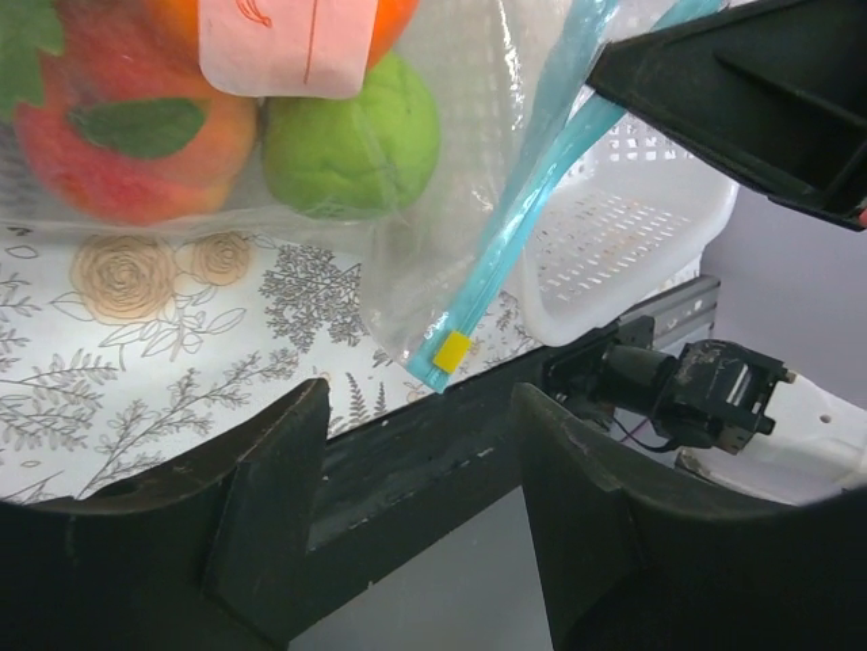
which way do i move the gripper sideways to get away from the orange @ (182, 34)?
Right.
In the camera image, which side of the gripper is the food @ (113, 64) on: left or right?
Left.
